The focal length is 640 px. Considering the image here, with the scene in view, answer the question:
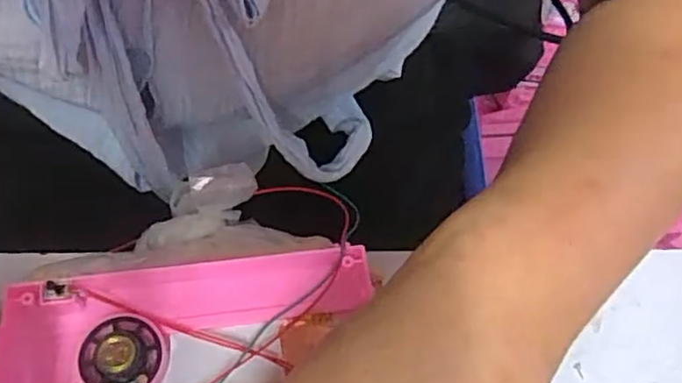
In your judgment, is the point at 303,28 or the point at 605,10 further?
the point at 605,10

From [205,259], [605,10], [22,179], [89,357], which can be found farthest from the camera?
[22,179]

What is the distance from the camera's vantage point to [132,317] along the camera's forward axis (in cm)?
23.2

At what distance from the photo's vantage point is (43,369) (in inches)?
8.85

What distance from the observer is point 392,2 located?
0.870ft

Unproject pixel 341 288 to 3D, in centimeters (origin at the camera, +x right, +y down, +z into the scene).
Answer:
(0.0, 3.7, 24.2)

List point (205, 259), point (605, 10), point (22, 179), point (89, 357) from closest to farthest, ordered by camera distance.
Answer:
point (89, 357)
point (205, 259)
point (605, 10)
point (22, 179)

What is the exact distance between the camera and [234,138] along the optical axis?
13.31 inches

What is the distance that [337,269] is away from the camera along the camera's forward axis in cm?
24.5

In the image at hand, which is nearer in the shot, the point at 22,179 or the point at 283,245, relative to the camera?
the point at 283,245

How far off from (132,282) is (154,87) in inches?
3.25

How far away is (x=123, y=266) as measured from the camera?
243mm

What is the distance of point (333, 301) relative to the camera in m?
0.242

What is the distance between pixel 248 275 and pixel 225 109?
8.4 cm

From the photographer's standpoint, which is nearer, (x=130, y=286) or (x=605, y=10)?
(x=130, y=286)

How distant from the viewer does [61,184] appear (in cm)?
42.6

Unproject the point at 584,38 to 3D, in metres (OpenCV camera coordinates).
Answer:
(0.104, -0.066, 0.280)

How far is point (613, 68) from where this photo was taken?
0.241 metres

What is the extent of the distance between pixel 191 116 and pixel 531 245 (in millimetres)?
172

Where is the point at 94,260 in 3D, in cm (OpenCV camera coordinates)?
(-9.5, 2.7, 24.4)

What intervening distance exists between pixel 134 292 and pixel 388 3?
15.2 cm

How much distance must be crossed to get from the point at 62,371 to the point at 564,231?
176 millimetres

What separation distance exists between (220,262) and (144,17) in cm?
9.7
